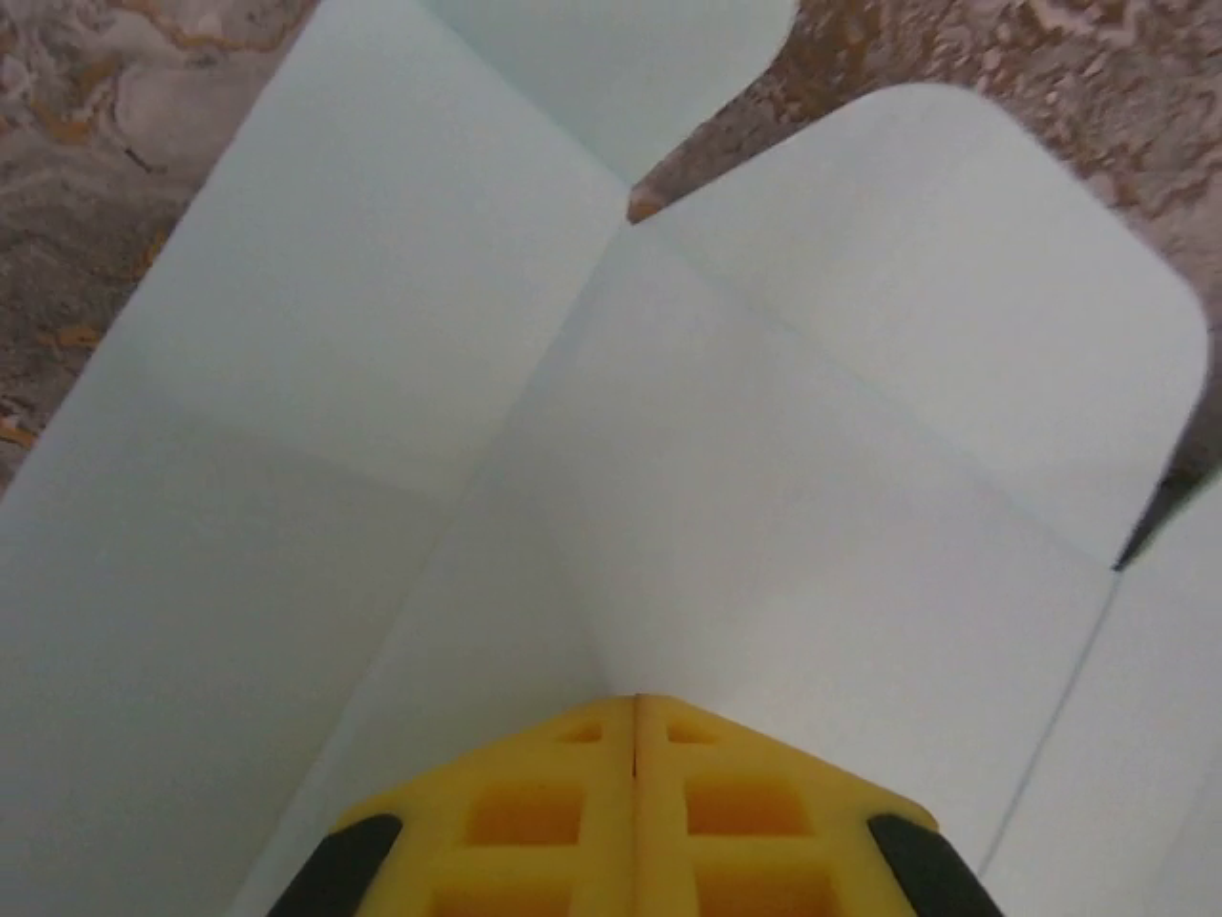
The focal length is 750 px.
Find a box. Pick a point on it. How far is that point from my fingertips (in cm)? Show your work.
Where the fingertips would meet: pixel (630, 741), depth ≈ 9.3 cm
Box: pixel (434, 457), depth ≈ 9.2 cm
Ahead = object depth - fingertip depth = 9.2 - 9.3 = -0.1 cm
Right of the fingertips ≈ -2.4 cm
Down from the fingertips ≈ -3.5 cm
Distance = sqrt(ahead^2 + right^2 + down^2) = sqrt((-0.1)^2 + (-2.4)^2 + (-3.5)^2) = 4.2 cm
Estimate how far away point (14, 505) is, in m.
0.08
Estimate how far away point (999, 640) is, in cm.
12.0
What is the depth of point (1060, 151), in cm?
11.8
